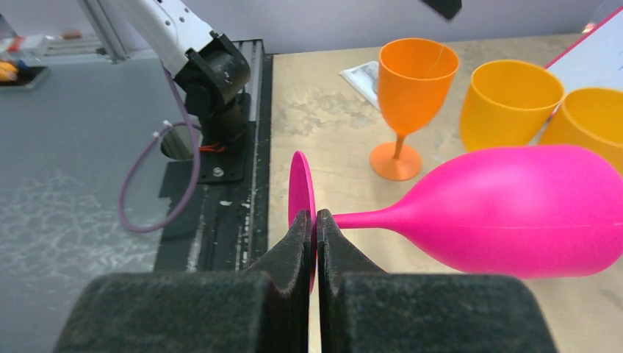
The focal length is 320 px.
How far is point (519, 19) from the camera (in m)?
0.69
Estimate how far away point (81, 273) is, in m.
0.37
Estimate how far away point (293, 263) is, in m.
0.08
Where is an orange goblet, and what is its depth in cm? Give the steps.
Position in the image: (418, 62)
Opposite edges: (378, 173), (426, 39)
Apparent span = √((426 − 378)² + (173 − 39)²) = 142 px
True span ≈ 18.2 cm
Distance from the camera = focal length × true span / apparent span = 320 × 18.2 / 142 = 41.0 cm
